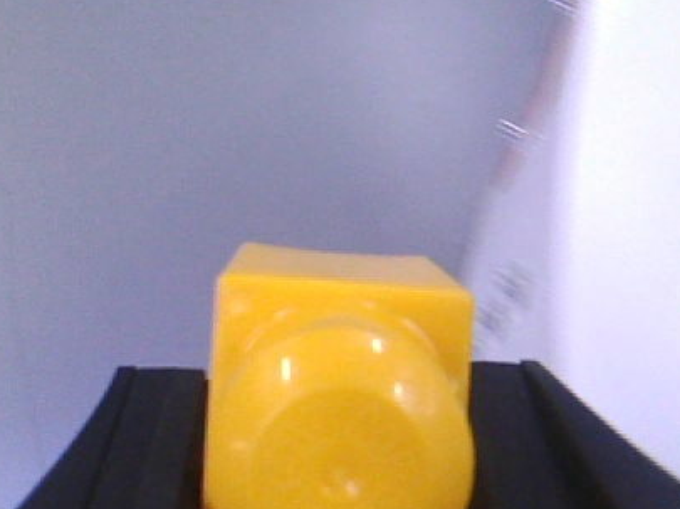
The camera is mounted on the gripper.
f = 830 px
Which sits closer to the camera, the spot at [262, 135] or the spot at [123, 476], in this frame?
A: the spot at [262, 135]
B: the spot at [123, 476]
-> B
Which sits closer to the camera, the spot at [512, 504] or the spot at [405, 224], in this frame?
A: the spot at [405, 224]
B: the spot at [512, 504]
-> B
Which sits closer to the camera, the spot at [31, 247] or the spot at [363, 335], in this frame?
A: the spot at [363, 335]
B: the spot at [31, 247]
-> A
